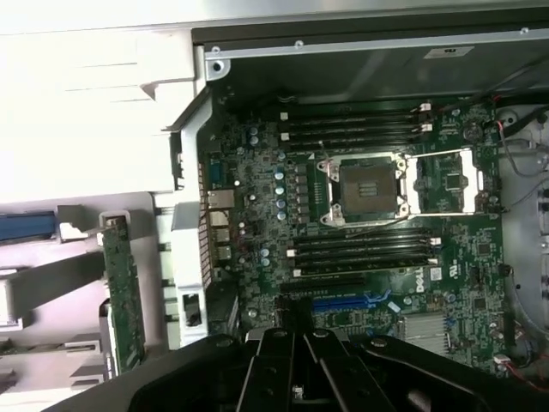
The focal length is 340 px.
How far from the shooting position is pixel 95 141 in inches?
14.44

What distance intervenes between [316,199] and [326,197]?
0.011m

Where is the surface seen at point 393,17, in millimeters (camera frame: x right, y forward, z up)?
(72, 201, 116)

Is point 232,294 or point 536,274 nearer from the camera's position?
point 232,294

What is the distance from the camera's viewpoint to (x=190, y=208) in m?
0.214

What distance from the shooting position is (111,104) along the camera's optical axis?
0.366 metres

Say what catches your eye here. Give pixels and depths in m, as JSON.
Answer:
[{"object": "CPU socket", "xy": [368, 185], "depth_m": 0.350}, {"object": "gpu", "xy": [123, 292], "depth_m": 0.310}]

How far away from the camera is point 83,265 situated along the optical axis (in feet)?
1.090

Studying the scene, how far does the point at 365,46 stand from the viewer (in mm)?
202

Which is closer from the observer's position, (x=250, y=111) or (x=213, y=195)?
(x=213, y=195)

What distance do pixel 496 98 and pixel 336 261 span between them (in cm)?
24.1

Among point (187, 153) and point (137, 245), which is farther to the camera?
point (137, 245)

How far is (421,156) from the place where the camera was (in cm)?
33.1

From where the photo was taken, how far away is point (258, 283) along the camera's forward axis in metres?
0.354

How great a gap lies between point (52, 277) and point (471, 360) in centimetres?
41.9

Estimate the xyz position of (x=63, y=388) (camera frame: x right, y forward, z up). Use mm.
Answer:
(-230, 366, -195)

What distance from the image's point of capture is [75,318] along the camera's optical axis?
365 mm

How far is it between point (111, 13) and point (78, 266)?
0.268m
